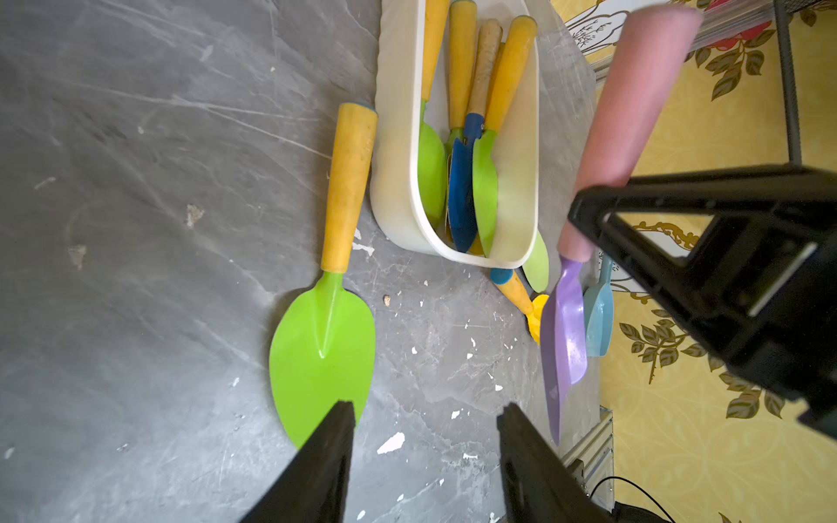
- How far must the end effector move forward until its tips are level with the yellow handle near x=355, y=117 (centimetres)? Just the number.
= 13.1
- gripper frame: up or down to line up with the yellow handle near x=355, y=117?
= up
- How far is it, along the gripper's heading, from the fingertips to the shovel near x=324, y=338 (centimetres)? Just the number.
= 8.5
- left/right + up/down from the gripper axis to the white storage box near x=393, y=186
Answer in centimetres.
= left 1.6; up 4.0
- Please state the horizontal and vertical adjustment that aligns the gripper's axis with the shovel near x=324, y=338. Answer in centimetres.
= left 6.2; down 4.5
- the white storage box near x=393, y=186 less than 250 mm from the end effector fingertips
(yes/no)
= yes
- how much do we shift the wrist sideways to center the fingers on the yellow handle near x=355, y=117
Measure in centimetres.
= left 3.8
